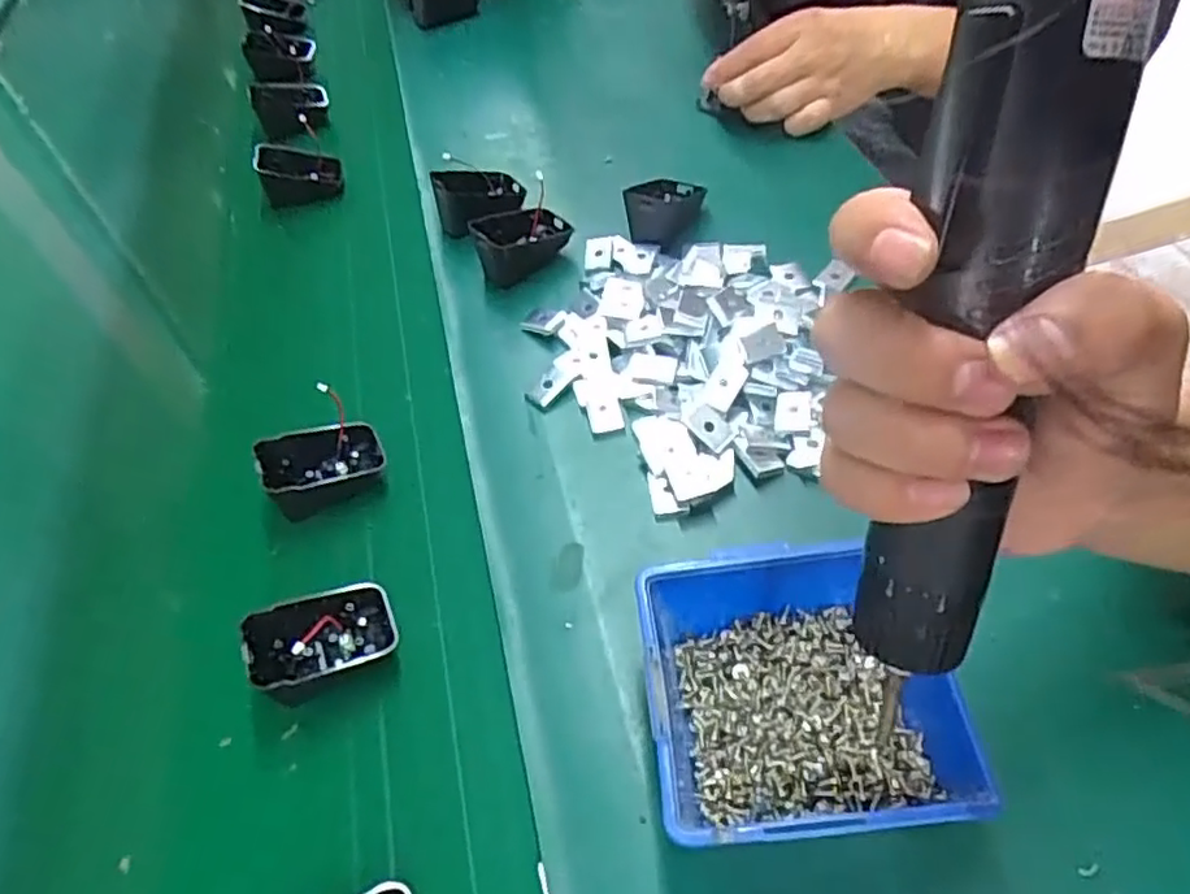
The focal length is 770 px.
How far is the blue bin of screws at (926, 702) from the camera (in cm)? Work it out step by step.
Opposite edges: (648, 718), (957, 681)
Physical size: about 13.2 cm
Size in the image = sqrt((957 - 648)^2 + (718 - 681)^2) = 311 px
Depth = focal length * physical size / size in the image = 770 * 13.2 / 311 = 32.7 cm
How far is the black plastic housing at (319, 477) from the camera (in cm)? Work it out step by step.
Opposite edges: (262, 485), (384, 451)
Physical size: about 7.5 cm
Size in the image = sqrt((384 - 262)^2 + (485 - 451)^2) = 127 px
Depth = focal length * physical size / size in the image = 770 * 7.5 / 127 = 45.5 cm
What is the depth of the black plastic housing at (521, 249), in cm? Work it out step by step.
Opposite edges: (478, 258), (572, 227)
Physical size: about 7.2 cm
Size in the image = sqrt((572 - 478)^2 + (258 - 227)^2) = 99 px
Depth = focal length * physical size / size in the image = 770 * 7.2 / 99 = 56.0 cm
